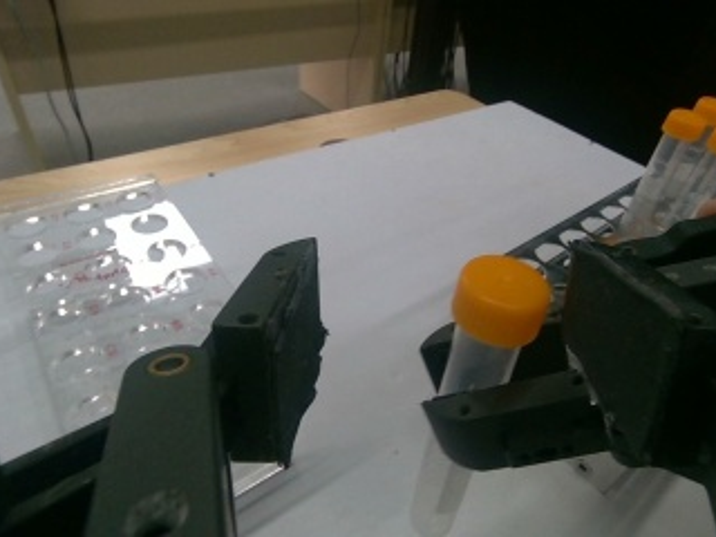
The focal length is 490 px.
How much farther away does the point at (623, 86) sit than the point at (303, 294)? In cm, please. Roughly 95.0 cm farther from the camera.
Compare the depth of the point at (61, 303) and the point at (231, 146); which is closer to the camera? Going with the point at (61, 303).
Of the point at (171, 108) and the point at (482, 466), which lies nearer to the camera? The point at (482, 466) is closest.
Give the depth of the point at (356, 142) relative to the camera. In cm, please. 48.9 cm or so.
